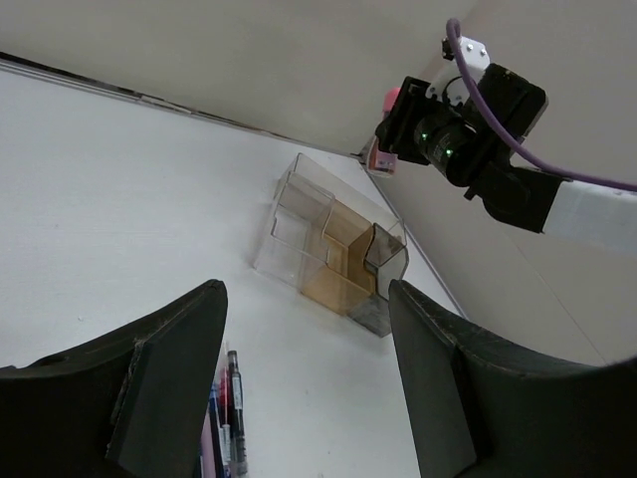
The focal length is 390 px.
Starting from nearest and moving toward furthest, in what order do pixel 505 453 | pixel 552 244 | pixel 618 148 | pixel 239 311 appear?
pixel 505 453 → pixel 239 311 → pixel 618 148 → pixel 552 244

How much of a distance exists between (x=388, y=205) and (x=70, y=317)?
727 millimetres

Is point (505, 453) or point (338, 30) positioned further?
point (338, 30)

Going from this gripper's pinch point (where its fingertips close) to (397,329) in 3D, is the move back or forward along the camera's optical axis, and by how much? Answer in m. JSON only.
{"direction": "back", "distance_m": 0.018}

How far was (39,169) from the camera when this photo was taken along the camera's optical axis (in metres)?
0.401

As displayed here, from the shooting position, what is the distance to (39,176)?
1.299 ft

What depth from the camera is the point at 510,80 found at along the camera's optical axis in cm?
37.8

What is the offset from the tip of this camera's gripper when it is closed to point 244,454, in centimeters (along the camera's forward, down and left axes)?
(17.8, 16.1, 5.9)

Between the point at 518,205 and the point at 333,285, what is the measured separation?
0.779 feet

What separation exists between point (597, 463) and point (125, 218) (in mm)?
461

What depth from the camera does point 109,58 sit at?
1.799 ft

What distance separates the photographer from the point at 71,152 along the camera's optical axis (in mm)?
441

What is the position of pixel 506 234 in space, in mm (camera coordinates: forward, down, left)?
(771, -20, -368)

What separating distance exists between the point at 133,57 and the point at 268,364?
0.479m

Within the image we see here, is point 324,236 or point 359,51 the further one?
point 359,51

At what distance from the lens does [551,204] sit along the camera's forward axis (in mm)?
369

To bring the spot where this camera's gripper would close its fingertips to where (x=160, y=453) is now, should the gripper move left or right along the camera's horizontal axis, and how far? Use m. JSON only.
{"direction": "left", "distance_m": 0.031}

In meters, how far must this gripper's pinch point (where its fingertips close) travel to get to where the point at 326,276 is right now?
0.354

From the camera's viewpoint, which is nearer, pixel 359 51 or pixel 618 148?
pixel 618 148

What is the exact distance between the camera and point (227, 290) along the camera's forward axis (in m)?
0.451

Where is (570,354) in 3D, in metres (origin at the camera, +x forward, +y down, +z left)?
(0.699, 0.198, -0.452)

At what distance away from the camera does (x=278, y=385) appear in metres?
0.408

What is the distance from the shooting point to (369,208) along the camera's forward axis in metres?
0.697

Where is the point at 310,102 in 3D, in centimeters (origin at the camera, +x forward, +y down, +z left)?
(78.7, -28.9, 2.3)

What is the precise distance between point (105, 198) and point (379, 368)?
396 millimetres

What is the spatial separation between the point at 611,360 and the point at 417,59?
685 millimetres

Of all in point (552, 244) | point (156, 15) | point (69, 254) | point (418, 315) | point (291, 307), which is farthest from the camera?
point (552, 244)
